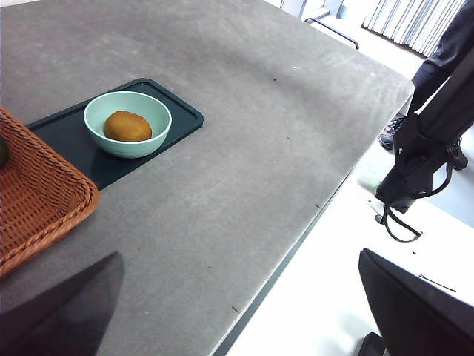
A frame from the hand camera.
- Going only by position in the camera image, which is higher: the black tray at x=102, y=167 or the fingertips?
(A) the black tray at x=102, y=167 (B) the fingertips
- (A)
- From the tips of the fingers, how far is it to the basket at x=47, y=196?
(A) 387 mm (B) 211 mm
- (A)
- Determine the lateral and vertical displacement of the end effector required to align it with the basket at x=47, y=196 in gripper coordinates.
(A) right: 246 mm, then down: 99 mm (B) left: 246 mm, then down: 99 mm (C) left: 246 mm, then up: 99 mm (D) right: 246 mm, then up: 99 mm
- (B)
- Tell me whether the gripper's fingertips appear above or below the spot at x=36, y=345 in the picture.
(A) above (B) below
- (A)
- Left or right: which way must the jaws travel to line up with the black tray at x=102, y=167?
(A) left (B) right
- (A)
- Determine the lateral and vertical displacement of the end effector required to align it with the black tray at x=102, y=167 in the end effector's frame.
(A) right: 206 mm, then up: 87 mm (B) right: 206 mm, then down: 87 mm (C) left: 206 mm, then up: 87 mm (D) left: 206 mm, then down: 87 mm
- (D)
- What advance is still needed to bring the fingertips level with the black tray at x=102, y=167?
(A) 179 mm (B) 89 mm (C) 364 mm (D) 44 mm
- (C)
